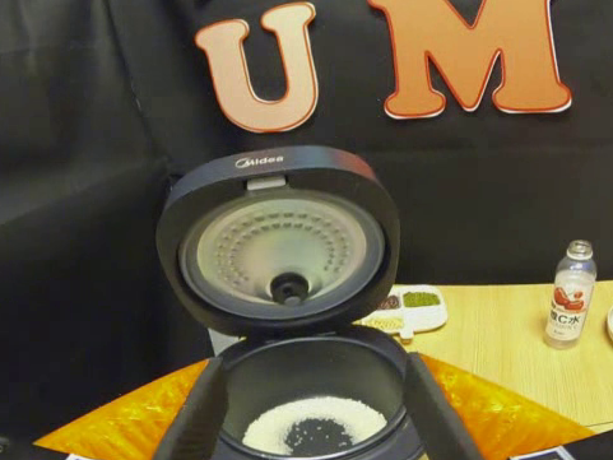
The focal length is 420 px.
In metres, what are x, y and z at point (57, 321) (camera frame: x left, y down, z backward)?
(0.540, 0.242, -0.758)

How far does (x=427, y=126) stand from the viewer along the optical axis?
0.718 meters

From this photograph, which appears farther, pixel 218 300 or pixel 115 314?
pixel 115 314

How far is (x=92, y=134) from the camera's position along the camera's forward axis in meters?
0.870

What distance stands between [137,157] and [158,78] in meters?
0.260

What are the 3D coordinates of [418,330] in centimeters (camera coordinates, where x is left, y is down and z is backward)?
(-18.9, 19.6, -65.5)

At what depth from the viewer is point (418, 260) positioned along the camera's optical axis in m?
0.850

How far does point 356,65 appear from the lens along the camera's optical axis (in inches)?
28.76

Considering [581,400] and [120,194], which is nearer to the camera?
[581,400]

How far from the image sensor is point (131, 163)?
3.265ft

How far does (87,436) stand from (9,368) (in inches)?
31.79

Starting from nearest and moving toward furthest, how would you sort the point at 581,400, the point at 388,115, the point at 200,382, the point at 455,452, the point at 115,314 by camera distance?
1. the point at 455,452
2. the point at 200,382
3. the point at 581,400
4. the point at 388,115
5. the point at 115,314

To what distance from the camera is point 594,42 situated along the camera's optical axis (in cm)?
49.7

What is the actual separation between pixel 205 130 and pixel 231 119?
11.3cm

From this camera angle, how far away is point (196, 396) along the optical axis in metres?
0.115

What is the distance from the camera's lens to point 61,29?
2.547ft

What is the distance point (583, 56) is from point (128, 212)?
1078mm

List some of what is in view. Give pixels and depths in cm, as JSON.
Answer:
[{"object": "open rice cooker", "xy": [314, 444], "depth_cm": 41.1}]
